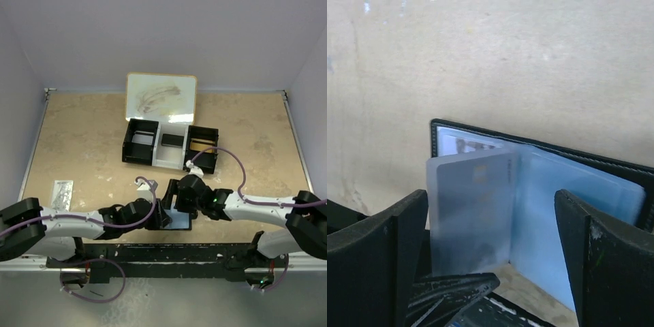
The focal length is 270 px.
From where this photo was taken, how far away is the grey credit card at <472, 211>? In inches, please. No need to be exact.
6 inches
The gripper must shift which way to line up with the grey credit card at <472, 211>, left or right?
left
